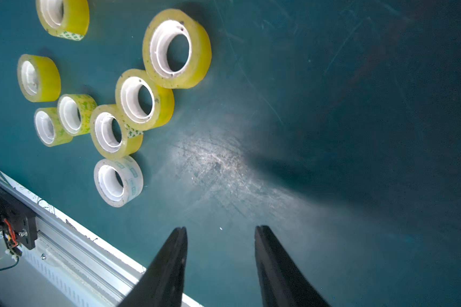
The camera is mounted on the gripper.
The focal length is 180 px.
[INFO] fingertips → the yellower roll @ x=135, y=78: 128 millimetres.
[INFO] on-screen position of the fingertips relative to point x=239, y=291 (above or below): Above.
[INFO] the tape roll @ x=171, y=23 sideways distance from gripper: Left 32 millimetres.
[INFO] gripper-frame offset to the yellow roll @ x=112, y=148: Left 98 millimetres, then up 6 millimetres, then forward 85 millimetres.
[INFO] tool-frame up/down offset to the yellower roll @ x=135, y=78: Up 65 millimetres.
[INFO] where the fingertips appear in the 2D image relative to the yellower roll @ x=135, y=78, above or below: Below.
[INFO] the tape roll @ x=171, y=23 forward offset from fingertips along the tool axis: 84 millimetres.
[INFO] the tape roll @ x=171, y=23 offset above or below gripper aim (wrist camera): Up 100 millimetres.
